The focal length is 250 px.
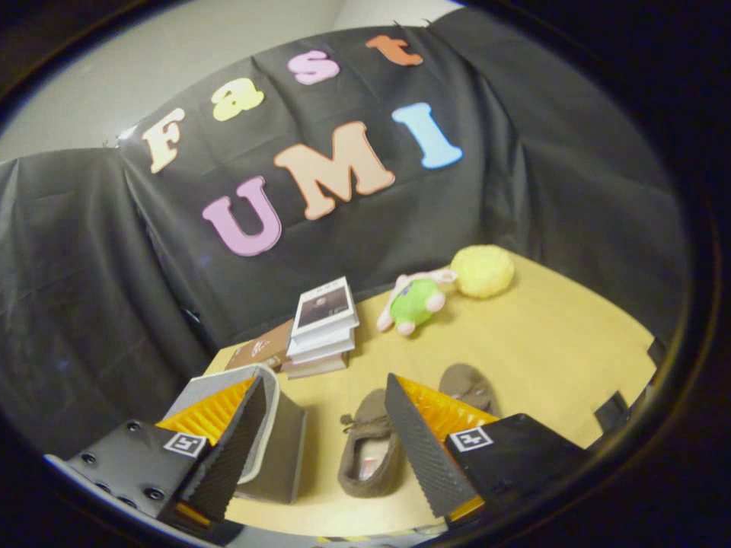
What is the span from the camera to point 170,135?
74.2 centimetres

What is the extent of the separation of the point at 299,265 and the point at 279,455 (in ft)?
2.68

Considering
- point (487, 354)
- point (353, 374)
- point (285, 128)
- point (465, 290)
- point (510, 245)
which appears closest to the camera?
point (487, 354)

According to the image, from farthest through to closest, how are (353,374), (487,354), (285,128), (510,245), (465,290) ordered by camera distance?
(510,245) → (285,128) → (465,290) → (353,374) → (487,354)

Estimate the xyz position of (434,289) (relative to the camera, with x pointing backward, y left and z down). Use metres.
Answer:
(-0.553, -0.158, 0.039)

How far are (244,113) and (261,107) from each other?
0.08 metres

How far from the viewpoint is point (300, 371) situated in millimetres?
566

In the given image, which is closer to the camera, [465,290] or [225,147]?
[465,290]

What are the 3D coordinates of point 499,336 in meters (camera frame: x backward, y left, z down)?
(-0.460, -0.287, 0.143)

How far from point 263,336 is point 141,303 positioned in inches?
23.43

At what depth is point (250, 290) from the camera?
1.00 metres

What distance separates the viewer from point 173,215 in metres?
0.85

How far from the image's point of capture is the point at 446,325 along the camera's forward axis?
57.5 cm

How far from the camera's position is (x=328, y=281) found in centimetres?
101.1

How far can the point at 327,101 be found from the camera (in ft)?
2.54

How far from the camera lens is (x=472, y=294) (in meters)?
0.60

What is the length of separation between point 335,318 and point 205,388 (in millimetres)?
350

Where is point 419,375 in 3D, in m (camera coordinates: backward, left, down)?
(-0.448, -0.112, 0.226)

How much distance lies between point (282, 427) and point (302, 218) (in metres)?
0.81

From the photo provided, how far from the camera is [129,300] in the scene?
65.5 centimetres

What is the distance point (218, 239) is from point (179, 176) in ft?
1.37

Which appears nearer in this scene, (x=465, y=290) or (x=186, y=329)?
(x=465, y=290)

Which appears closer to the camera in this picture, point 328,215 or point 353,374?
point 353,374
